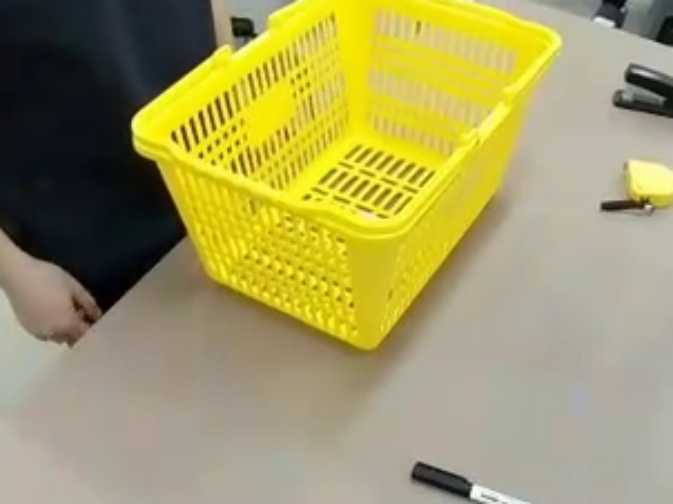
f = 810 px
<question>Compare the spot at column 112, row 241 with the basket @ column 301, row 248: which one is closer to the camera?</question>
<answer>the basket @ column 301, row 248</answer>
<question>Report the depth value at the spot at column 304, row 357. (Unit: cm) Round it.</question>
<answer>72 centimeters</answer>
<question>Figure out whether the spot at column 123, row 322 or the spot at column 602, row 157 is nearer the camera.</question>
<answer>the spot at column 123, row 322</answer>
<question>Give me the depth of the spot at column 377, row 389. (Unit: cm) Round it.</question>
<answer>69 centimeters</answer>
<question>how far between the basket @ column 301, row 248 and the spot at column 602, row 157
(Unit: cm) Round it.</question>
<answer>46 centimeters</answer>
